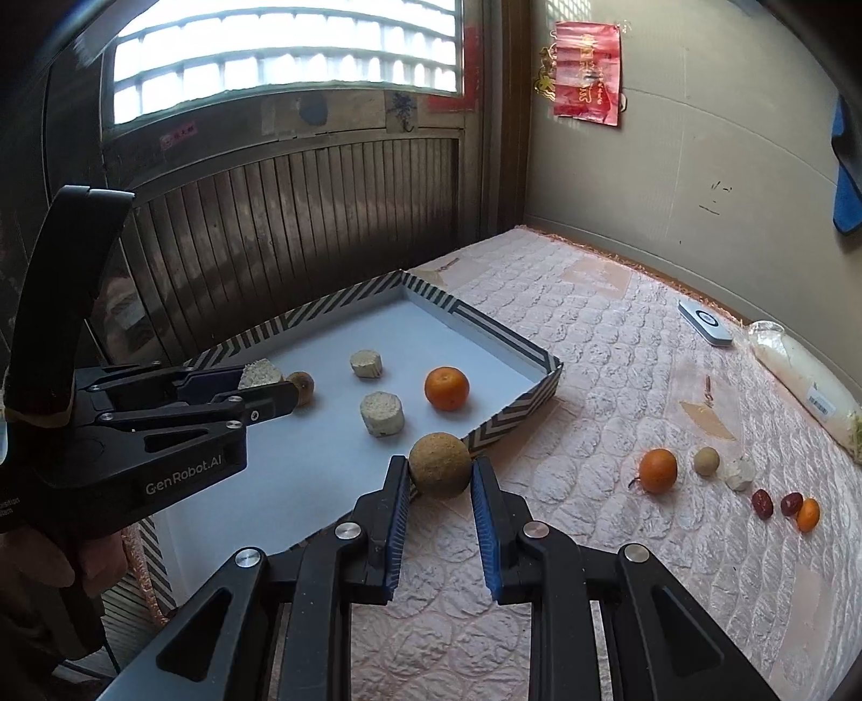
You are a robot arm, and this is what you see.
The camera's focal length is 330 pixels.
### A speaker who always confuses left and right asks for 'the right one' of the small orange located at (x=447, y=387) and the firm round fruit located at (x=657, y=473) in this picture. Which do they actually want, the small orange located at (x=447, y=387) or the firm round fruit located at (x=657, y=473)?
the small orange

### Would it be false to say the firm round fruit located at (x=657, y=473) is to the left of the small orange located at (x=447, y=387) from the camera's view?
yes

